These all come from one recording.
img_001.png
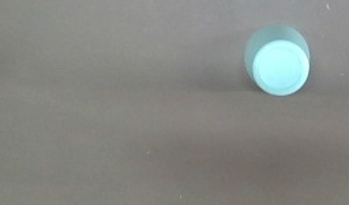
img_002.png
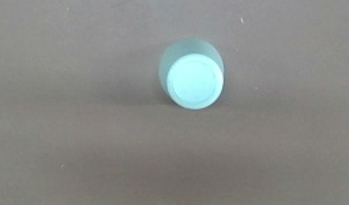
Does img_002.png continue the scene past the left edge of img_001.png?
no
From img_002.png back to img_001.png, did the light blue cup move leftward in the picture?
no
